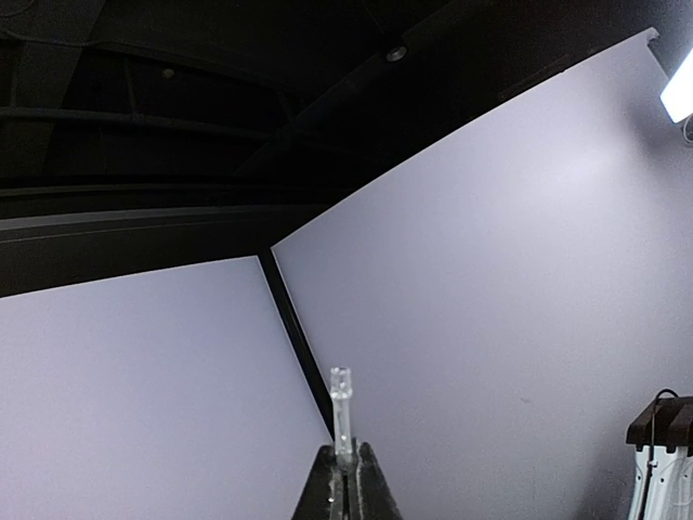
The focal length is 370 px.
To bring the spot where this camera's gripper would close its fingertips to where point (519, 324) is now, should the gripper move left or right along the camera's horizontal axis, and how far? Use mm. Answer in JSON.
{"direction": "right", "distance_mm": 344}

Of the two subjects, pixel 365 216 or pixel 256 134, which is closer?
pixel 365 216

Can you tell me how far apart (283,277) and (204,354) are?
1.050 ft

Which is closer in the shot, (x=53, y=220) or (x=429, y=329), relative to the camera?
(x=429, y=329)

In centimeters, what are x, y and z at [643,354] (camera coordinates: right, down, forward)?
(55.4, 16.8, 49.7)

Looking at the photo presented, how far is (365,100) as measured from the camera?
291.2 cm

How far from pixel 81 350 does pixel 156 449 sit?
23.3 cm

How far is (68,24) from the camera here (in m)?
1.187

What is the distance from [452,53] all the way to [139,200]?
275.6 centimetres

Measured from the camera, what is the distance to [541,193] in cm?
58.7

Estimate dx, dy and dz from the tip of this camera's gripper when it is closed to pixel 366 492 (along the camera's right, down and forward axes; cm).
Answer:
(0.4, -0.6, -2.5)

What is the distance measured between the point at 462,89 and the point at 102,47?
2.958 meters

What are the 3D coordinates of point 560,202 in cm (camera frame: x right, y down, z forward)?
(39.4, -10.5, 56.9)

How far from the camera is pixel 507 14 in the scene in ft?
7.025

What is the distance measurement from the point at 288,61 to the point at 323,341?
2.122 metres

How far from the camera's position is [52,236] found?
2.232m

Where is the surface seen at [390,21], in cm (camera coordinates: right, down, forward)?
(36.0, -162.4, 213.7)

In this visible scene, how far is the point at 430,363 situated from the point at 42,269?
3182mm

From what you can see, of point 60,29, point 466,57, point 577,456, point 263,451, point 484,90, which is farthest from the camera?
point 484,90

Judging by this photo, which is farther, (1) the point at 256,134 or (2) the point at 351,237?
(1) the point at 256,134

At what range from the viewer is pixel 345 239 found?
0.857m

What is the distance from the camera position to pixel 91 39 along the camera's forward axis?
4.782 feet

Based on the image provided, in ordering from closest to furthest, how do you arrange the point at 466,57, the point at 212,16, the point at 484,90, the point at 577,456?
the point at 577,456 < the point at 212,16 < the point at 466,57 < the point at 484,90

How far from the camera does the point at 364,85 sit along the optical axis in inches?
96.18

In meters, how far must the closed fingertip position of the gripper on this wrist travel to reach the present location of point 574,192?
0.641

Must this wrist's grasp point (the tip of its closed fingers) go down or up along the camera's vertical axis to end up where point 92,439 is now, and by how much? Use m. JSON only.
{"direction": "down", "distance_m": 0.260}

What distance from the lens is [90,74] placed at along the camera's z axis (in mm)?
2033
